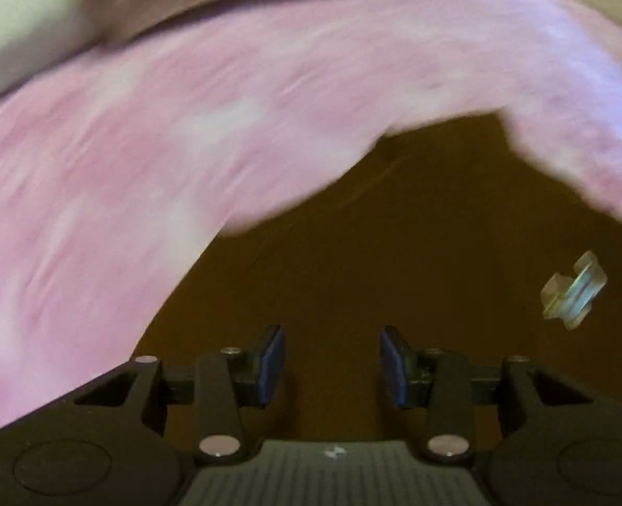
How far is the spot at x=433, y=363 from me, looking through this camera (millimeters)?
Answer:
101 millimeters
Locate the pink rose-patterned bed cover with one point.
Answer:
x=134, y=156
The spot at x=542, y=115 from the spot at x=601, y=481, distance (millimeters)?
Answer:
421 millimeters
